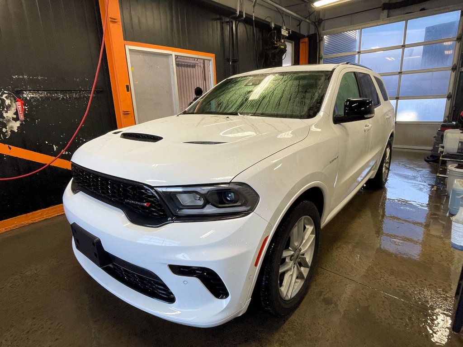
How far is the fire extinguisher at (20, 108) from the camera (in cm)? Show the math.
Opposite edges: (19, 98), (21, 121)
True span ~ 27.1 cm
Span in pixels = sqrt((21 - 19)**2 + (121 - 98)**2) = 23 px
Focal length ~ 260 px
Distance = focal length * true span / span in pixels = 260 * 27.1 / 23 = 306.3 cm
